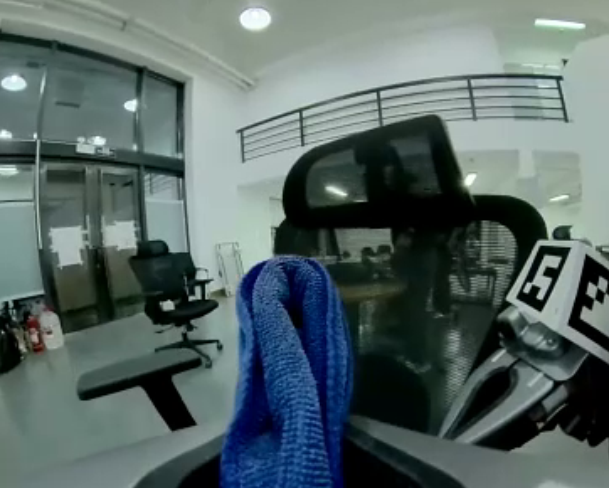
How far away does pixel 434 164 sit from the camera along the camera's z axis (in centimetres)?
35.2

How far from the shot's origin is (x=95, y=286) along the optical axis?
10.059ft

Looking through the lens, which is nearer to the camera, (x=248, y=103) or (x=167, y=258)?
(x=167, y=258)

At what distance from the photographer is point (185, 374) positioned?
1748 millimetres

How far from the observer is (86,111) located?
3.05 m

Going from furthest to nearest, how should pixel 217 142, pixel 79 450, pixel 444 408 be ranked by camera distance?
pixel 217 142
pixel 79 450
pixel 444 408

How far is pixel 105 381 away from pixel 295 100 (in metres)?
5.56

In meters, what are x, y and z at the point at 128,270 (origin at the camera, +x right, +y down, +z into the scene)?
(-2.812, 0.325, 3.558)

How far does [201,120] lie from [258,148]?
129.9cm

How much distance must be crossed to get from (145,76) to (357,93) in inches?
149.67

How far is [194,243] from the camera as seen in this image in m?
4.61

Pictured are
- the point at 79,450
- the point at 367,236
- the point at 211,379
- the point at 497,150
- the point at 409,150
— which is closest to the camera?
the point at 409,150

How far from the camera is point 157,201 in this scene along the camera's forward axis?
4188 mm

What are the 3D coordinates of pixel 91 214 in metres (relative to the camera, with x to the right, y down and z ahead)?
(-3.116, -0.566, 3.126)

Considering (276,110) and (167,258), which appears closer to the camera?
(167,258)

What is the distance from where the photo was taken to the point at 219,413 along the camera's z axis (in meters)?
1.27

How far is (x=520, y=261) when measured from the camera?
0.945ft

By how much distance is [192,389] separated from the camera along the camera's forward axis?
1527mm

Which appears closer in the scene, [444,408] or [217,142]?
[444,408]

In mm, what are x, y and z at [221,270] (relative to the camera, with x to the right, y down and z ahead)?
(-1673, 493, 4937)

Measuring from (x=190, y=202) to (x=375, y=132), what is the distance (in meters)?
4.76

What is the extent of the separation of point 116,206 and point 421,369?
451.9 cm

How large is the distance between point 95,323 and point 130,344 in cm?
133.8
